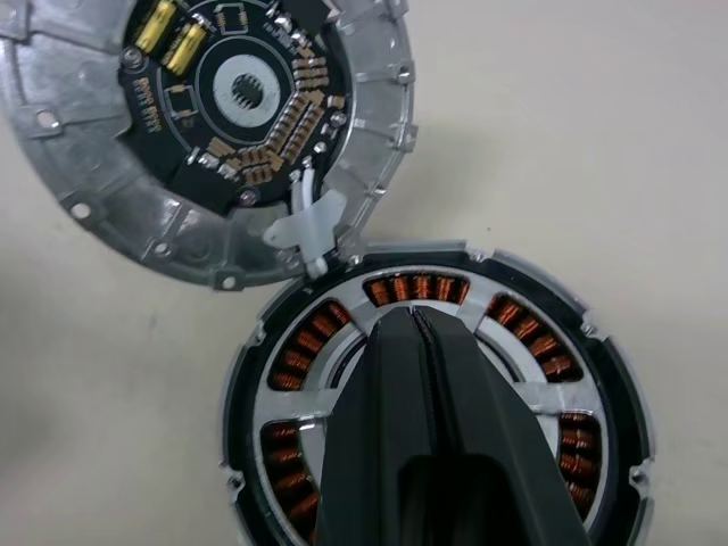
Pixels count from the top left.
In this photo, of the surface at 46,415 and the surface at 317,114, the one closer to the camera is the surface at 317,114.
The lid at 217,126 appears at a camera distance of 10.3 cm.
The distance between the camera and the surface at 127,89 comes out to 9.2 cm.
